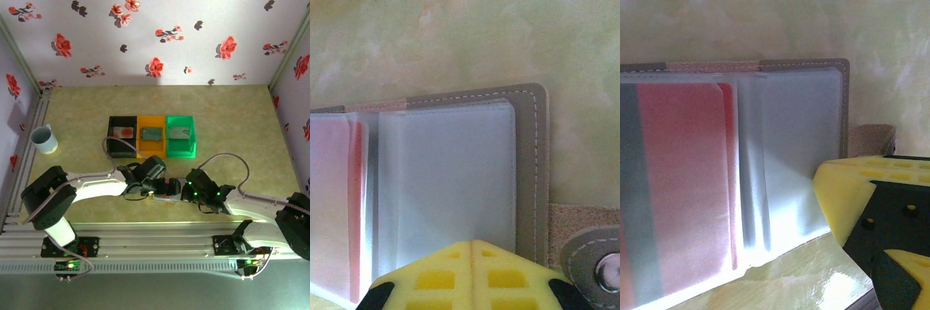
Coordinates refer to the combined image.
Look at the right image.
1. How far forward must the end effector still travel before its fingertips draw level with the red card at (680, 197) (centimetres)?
1.8
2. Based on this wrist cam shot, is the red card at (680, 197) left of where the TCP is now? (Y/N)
Y
